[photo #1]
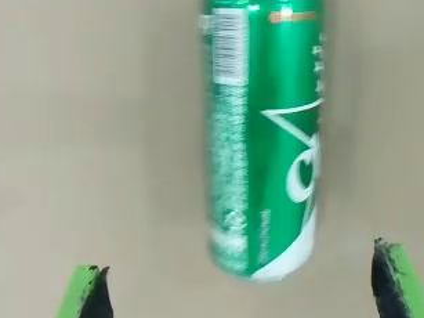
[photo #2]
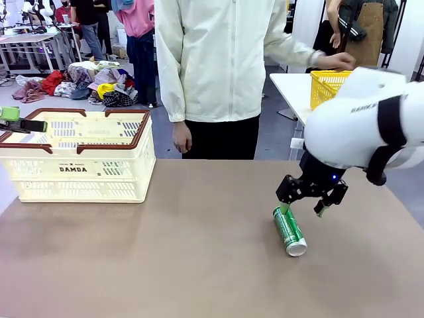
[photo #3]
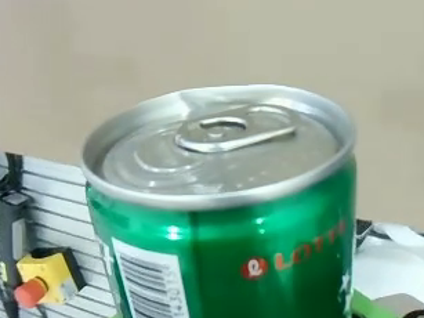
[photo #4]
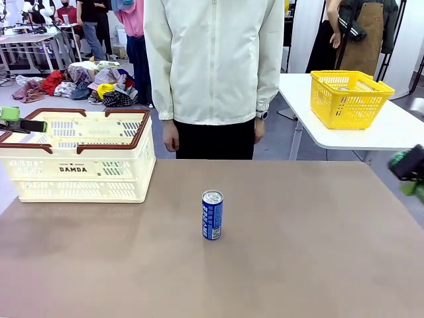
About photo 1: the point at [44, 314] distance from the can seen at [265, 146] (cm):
22
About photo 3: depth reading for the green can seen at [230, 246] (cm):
8
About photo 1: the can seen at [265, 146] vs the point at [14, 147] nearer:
can seen at [265, 146]
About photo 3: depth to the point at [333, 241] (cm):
8
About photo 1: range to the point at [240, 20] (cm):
19
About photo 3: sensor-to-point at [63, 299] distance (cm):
72
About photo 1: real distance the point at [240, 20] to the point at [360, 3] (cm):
7
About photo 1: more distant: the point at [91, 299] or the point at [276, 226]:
point at [276, 226]
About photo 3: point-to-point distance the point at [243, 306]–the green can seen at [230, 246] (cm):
1
